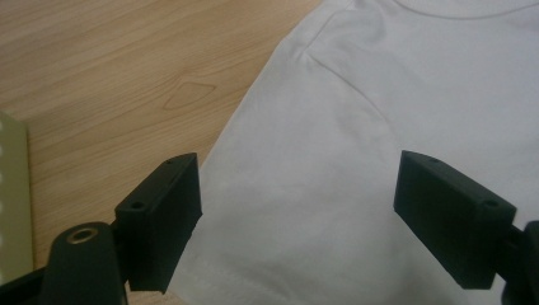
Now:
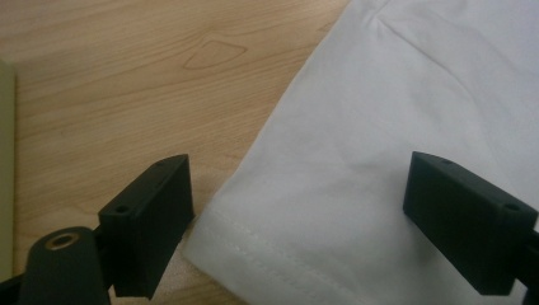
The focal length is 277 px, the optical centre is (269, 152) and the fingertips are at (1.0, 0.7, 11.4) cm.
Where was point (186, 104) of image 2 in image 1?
[167, 141]
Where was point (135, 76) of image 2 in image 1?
[124, 120]
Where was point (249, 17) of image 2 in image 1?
[217, 58]
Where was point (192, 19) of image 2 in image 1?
[169, 65]
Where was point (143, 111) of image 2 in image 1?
[132, 149]
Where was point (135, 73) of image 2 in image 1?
[124, 117]
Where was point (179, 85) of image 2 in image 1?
[161, 124]
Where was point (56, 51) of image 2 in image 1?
[58, 105]
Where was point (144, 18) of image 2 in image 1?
[129, 68]
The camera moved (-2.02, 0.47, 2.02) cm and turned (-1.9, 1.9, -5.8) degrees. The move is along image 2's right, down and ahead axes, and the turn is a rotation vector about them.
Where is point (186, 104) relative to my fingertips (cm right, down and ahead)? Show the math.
In image 1: (167, 141)
Lens distortion: small
Corrected for the turn = (167, 141) rotated by (1.9, -1.9, 5.8) degrees = (158, 121)
Disparity in x = 158 - 186 = -28 px
Pixels from centre = 158 - 269 = -111 px
Depth = (focal length * move right - pixels from centre * move ahead) / disparity = (277 * (-2.02) - (-111) * 2.02) / (-28) = (-559.54 - (-224.22)) / (-28) = -335.32 / (-28) = 12.0 cm
Right of the camera = (x - centre x) * depth / focal length = (186 - 269) * 12.0 / 277 = -3.6 cm
Down from the camera = (y - centre y) * depth / focal length = (104 - 152) * 12.0 / 277 = -2.1 cm
From the fingertips = (right, down, depth) - fingertips = (-3.6, -2.1, 12.0) - (1.0, 0.7, 11.4) = (-4.6, -2.8, 0.6) cm
Is that point where the fingertips would close? no
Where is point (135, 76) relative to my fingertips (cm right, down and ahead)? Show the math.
In image 1: (124, 120)
Lens distortion: small
Corrected for the turn = (124, 120) rotated by (1.9, -1.9, 5.8) degrees = (116, 95)
Disparity in x = 116 - 135 = -19 px
Pixels from centre = 116 - 269 = -153 px
Depth = (focal length * move right - pixels from centre * move ahead) / disparity = (277 * (-2.02) - (-153) * 2.02) / (-19) = (-559.54 - (-309.06)) / (-19) = -250.48 / (-19) = 13.2 cm
Right of the camera = (x - centre x) * depth / focal length = (135 - 269) * 13.2 / 277 = -6.4 cm
Down from the camera = (y - centre y) * depth / focal length = (76 - 152) * 13.2 / 277 = -3.6 cm
From the fingertips = (right, down, depth) - fingertips = (-6.4, -3.6, 13.2) - (1.0, 0.7, 11.4) = (-7.4, -4.3, 1.8) cm
Is that point where the fingertips would close? no
